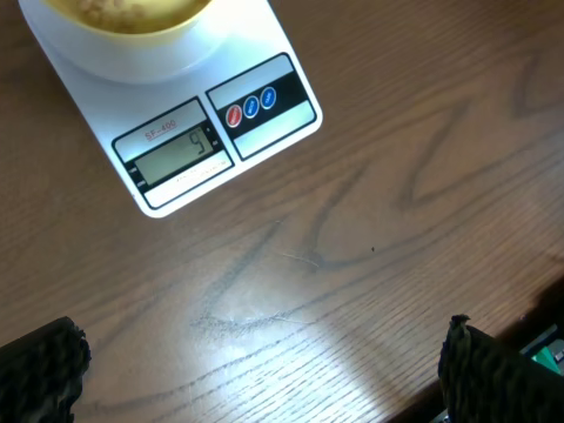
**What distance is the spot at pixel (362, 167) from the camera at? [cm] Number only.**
31.8

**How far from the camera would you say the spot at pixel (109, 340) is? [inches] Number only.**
10.8

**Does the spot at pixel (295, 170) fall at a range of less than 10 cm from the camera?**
no

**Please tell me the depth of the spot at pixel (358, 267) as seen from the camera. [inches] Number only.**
12.6

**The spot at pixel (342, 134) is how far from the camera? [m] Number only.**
0.313

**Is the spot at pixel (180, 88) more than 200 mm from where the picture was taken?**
yes

